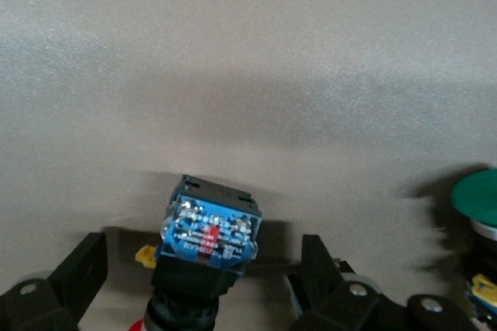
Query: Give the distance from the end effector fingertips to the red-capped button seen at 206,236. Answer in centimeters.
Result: 4.8
